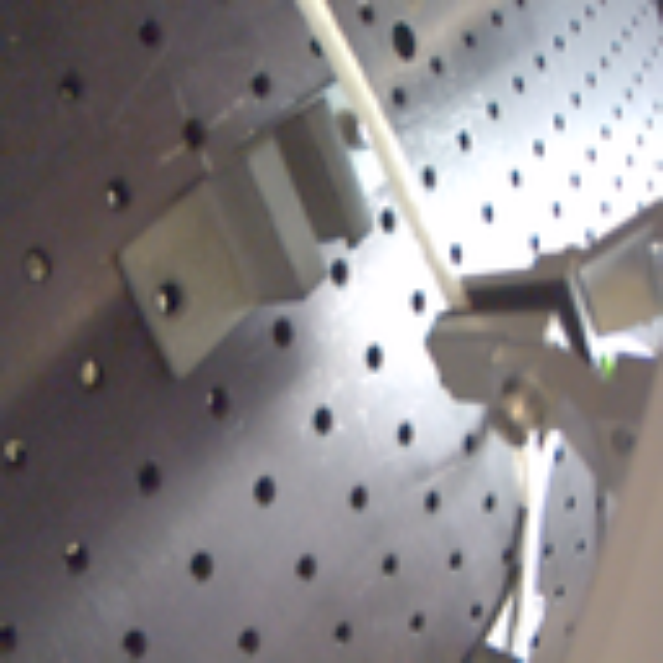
the blocky grey metal fixture seen at (246, 220) distance from lens	5.2 inches
the point at (375, 536) depth estimate	7.2 inches
the point at (349, 323) behind the point at (121, 147) (depth)	1.7 inches
